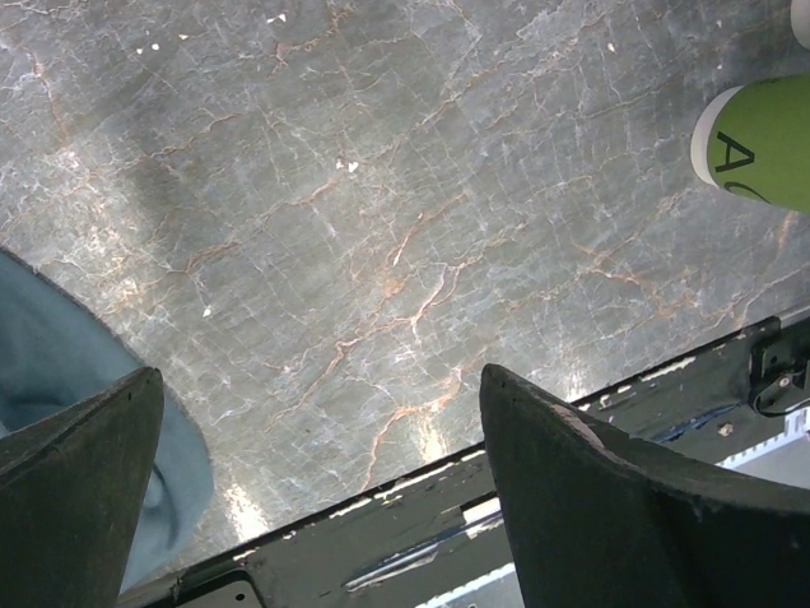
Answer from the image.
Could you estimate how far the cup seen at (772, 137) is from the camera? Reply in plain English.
That's 28.9 cm.

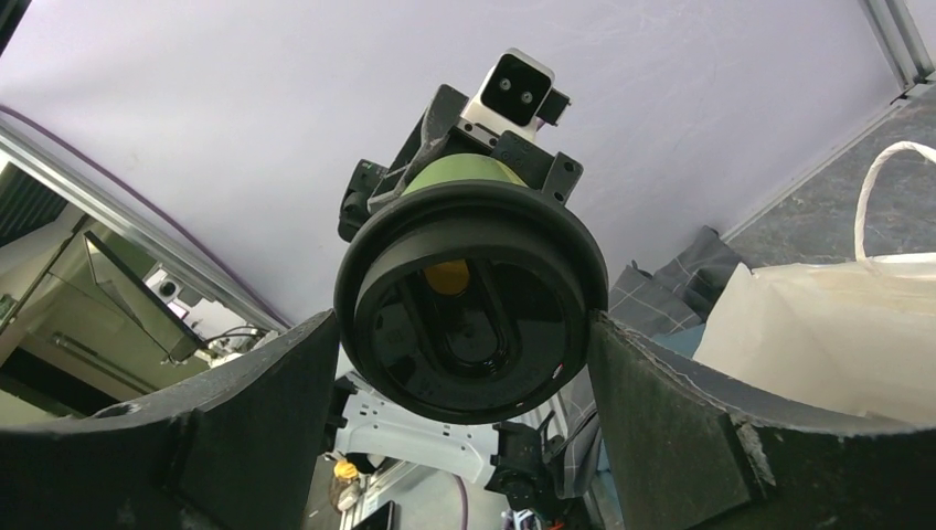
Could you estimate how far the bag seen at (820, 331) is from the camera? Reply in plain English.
That's 34.8 cm.

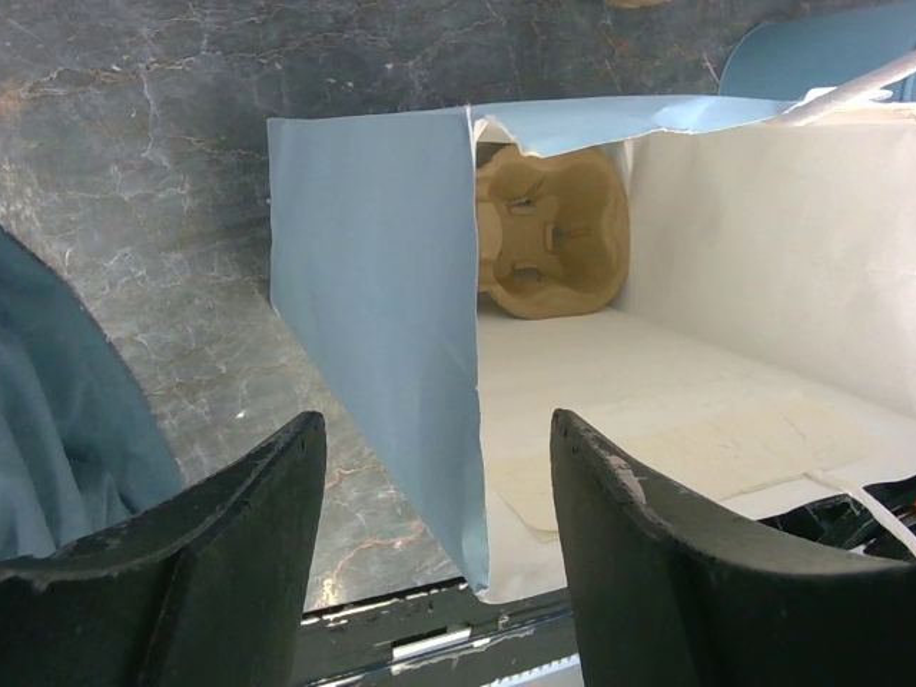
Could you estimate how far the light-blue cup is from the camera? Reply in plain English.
That's 41.6 cm.

